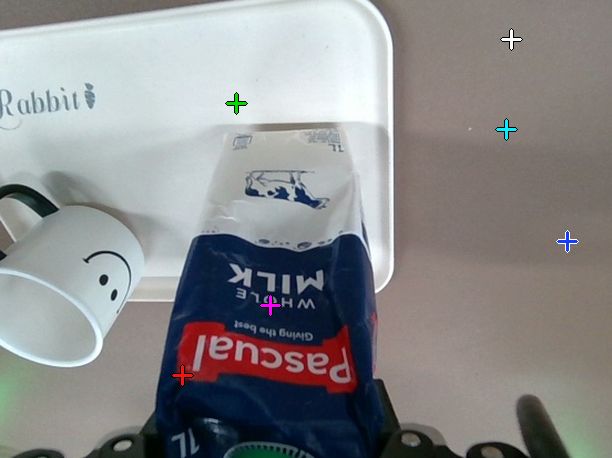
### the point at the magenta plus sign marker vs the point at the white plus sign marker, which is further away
The point at the white plus sign marker.

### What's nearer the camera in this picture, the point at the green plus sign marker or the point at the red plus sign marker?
The point at the red plus sign marker.

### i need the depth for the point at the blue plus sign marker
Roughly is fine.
12 inches.

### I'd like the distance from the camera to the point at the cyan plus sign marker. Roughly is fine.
11 inches.

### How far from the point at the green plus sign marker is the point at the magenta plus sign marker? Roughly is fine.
7 inches.

